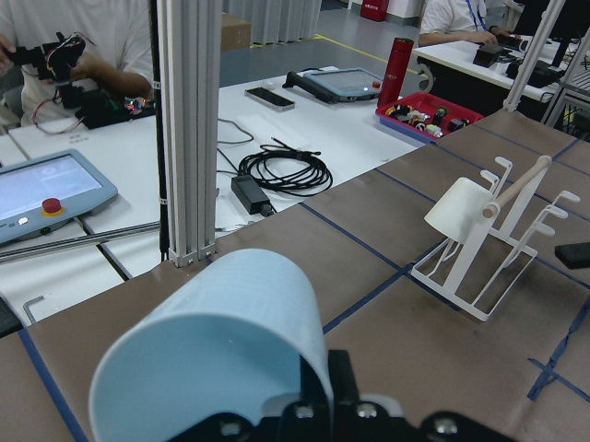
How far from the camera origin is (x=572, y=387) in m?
0.560

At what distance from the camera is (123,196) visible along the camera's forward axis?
2.907 feet

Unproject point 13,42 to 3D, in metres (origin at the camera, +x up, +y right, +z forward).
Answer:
(0.522, -0.822, 1.230)

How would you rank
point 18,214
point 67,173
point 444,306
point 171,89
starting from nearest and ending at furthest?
point 171,89, point 444,306, point 18,214, point 67,173

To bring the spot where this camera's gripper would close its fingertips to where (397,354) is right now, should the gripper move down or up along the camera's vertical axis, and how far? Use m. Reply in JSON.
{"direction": "down", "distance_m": 0.117}

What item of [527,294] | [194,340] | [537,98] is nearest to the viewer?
[194,340]

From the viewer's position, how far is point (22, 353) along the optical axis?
496 mm

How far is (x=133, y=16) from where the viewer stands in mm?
1410

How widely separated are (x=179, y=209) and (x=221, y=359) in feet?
1.342

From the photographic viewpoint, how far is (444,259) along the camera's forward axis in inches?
28.64

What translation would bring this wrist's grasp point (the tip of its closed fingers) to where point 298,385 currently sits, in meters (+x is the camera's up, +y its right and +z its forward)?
(-0.011, -0.012, 0.019)

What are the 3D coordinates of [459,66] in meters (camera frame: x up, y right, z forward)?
(0.757, 0.785, 2.069)

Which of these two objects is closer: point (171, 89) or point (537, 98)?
point (171, 89)

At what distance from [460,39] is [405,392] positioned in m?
2.520

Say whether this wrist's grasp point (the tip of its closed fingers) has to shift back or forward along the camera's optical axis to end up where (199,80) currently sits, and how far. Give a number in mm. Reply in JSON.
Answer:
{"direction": "forward", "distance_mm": 325}

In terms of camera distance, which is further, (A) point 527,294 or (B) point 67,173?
(B) point 67,173

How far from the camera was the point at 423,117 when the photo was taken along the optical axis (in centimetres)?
134.3

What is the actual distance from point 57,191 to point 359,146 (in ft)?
2.506

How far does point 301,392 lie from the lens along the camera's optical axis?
0.130m

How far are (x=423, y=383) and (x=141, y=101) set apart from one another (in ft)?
3.459

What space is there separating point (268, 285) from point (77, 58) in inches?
45.38

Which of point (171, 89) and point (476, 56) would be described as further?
point (476, 56)

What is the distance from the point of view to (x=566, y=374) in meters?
0.575

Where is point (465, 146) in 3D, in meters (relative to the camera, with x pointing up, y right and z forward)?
(0.200, 0.441, 1.123)

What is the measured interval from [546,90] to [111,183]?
5.990 feet

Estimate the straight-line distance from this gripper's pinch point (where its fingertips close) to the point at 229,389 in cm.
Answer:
4.5

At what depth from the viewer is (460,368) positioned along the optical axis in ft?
1.840
